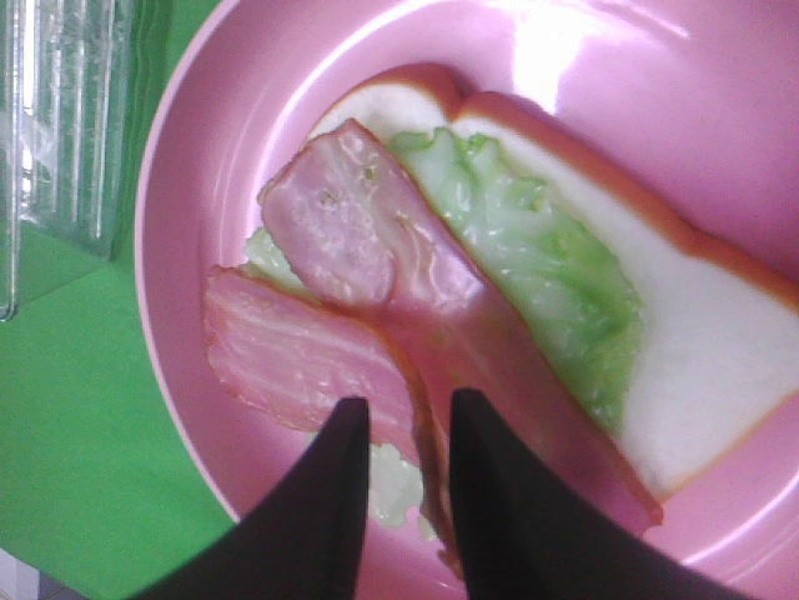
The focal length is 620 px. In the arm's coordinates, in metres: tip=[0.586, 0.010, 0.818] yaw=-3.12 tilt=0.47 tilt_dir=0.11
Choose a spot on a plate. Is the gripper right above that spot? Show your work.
Plate: at (683, 88)
Where the gripper would land: (471, 346)
Error right in the image ≈ 0.036 m
Error up in the image ≈ 0.060 m
Image right, in the arm's axes = (cos(yaw), sin(yaw)) = (cos(-3.12), sin(-3.12)) = (-1.000, -0.022)
Image up, in the arm's axes = (-sin(yaw), cos(yaw)) = (0.022, -1.000)
Move = error right * image right + error up * image up = 0.036 * (-1.000, -0.022) + 0.060 * (0.022, -1.000) = (-0.035, -0.061) m
Goal = tip + move = (0.586, 0.010) + (-0.035, -0.061) = (0.551, -0.051) m
Length of the move = sqrt((-0.035)^2 + (-0.061)^2) = 0.070 m
Lined up (within 0.02 m)? 0.070 >= 0.02, so no
